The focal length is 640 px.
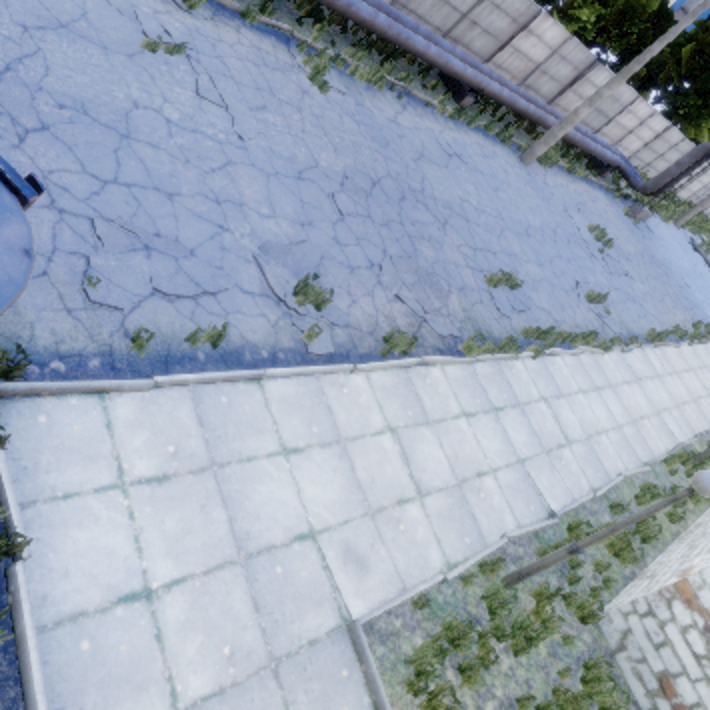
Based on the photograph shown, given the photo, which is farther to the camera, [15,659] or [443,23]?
[443,23]

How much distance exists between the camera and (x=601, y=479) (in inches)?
520

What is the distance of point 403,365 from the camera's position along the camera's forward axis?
35.0ft

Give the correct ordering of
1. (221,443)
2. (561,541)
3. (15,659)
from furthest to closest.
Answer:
(561,541)
(221,443)
(15,659)

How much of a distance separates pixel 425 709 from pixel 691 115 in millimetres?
40931

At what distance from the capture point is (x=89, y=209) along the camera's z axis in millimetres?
8221

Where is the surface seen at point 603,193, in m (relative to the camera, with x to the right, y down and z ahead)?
(11.84, -7.71, 28.46)

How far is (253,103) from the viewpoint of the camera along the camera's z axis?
1201cm

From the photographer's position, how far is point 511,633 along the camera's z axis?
886 cm

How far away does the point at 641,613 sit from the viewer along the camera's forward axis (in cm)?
1011

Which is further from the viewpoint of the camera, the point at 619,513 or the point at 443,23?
the point at 443,23

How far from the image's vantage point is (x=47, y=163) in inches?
321

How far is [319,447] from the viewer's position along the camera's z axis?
8.70m

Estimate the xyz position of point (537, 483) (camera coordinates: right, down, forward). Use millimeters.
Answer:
(3253, 2182, 11488)

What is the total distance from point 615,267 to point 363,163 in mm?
13048

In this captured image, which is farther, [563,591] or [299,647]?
[563,591]

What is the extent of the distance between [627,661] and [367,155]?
35.0ft

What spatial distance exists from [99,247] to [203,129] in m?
3.55

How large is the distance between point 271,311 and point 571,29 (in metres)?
23.6

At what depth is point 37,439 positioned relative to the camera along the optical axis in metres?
6.54

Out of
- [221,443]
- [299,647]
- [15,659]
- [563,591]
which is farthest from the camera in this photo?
[563,591]

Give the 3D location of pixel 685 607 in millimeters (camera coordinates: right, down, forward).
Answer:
(4908, 3652, 9651)

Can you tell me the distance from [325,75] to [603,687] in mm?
12925
